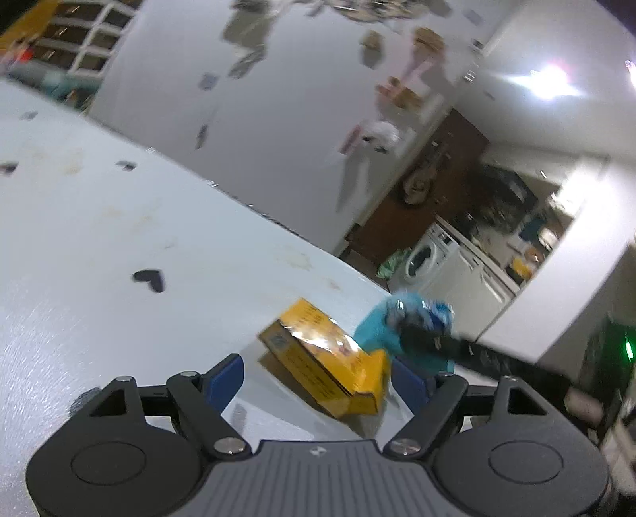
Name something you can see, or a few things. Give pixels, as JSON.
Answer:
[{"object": "yellow box", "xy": [326, 358]}]

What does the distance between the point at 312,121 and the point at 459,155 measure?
2543 mm

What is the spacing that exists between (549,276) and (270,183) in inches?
56.81

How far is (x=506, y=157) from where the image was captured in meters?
2.146

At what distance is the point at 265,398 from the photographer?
0.603 ft

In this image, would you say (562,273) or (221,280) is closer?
(221,280)

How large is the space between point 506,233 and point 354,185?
2227 millimetres

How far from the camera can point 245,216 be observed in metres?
0.390

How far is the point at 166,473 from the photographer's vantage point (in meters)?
0.047

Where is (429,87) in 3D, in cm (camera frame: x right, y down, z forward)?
(34.5, -62.6, 71.0)

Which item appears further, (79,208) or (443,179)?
(443,179)

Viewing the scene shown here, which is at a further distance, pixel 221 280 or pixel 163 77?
pixel 163 77

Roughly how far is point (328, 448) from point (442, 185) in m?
3.242

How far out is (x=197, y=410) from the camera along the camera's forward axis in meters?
0.075

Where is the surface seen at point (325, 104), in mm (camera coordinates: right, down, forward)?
(25, -558, 765)

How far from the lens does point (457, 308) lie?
1888 millimetres

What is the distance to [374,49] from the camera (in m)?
0.664

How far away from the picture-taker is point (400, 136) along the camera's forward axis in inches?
31.45
